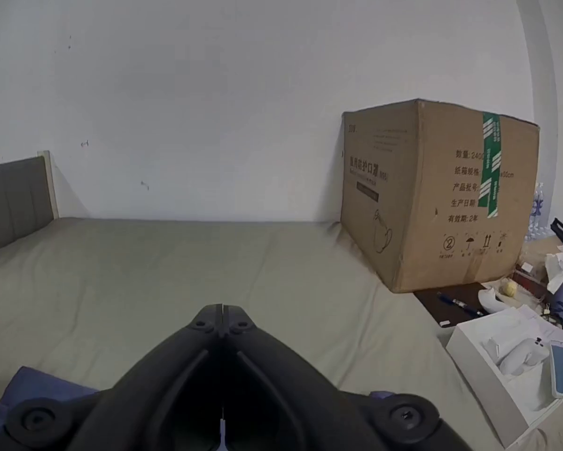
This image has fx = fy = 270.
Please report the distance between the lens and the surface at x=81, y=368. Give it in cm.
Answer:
Approximately 35.0 cm.
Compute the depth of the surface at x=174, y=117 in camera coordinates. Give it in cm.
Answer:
104.5 cm, roughly.
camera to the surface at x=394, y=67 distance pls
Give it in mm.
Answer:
It's 1046 mm away.
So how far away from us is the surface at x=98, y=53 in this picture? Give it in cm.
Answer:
That's 88.5 cm.
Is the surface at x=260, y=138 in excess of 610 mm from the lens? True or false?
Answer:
true
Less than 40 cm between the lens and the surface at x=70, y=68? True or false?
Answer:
false
